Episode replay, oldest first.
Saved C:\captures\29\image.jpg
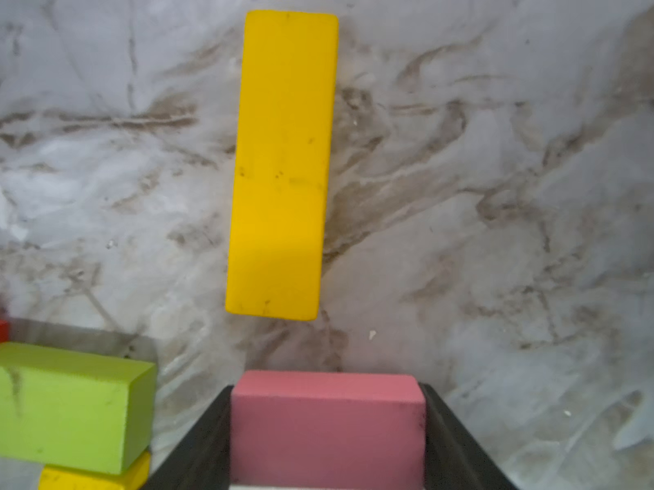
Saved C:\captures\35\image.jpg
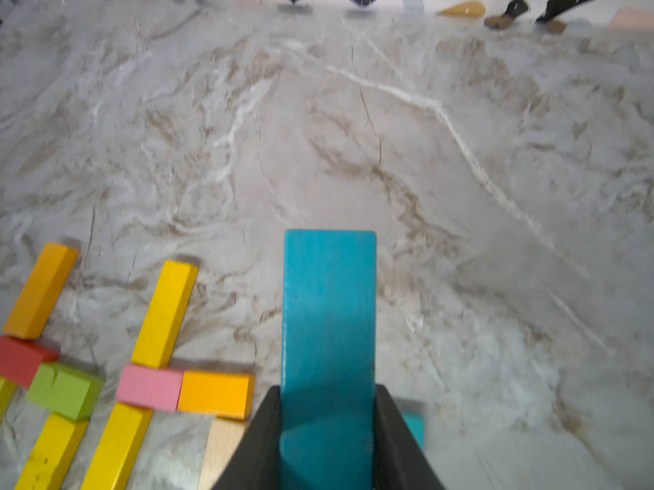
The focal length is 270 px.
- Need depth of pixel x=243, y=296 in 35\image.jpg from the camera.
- Pixel x=243, y=296 in 35\image.jpg sits about 271 mm away.
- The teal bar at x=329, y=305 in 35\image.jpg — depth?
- Somewhere near 79 mm.
